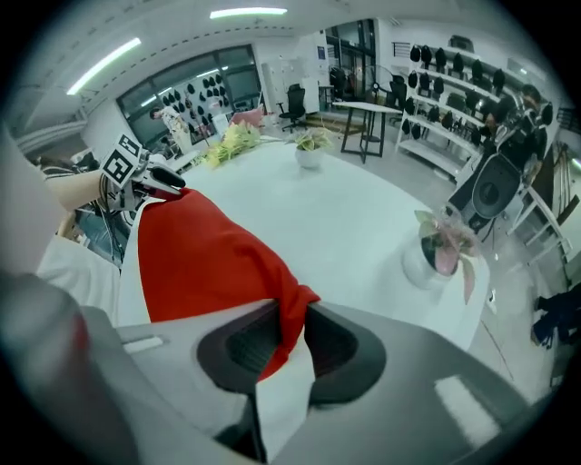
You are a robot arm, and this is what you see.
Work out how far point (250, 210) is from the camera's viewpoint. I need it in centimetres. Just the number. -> 24
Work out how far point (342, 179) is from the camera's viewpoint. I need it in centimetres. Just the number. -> 25
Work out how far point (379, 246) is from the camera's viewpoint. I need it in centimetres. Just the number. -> 16
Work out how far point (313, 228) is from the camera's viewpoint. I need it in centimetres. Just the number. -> 20
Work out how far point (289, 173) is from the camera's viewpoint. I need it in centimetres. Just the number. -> 29
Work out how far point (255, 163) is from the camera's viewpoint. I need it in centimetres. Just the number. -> 35
